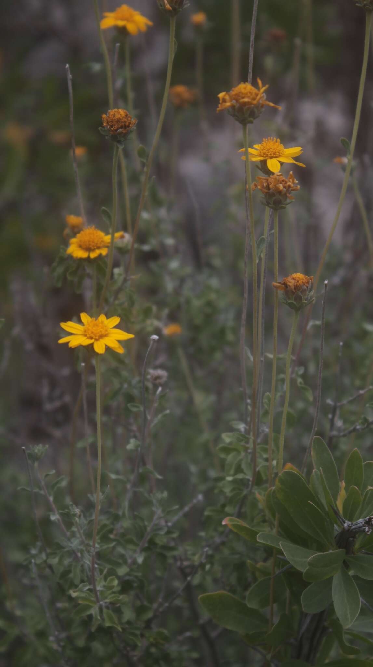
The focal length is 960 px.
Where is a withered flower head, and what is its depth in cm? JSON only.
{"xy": [245, 102], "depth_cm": 51.4}
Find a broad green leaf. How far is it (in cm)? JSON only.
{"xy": [304, 506], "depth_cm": 54.7}
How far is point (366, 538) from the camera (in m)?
0.557
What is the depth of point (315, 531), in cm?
55.4
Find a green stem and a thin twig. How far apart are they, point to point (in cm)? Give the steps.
Green stem: pixel (256, 301), depth ≈ 54.2 cm
Thin twig: pixel (318, 379), depth ≈ 55.5 cm
Offset in the image plane ≈ 5.8 cm
Depth offset = 55.5 − 54.2 = 1.3 cm
Straight-line distance = √(offset in the image plane² + depth offset²) = √(5.8² + 1.3²) = 5.9 cm
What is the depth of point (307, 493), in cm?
54.6
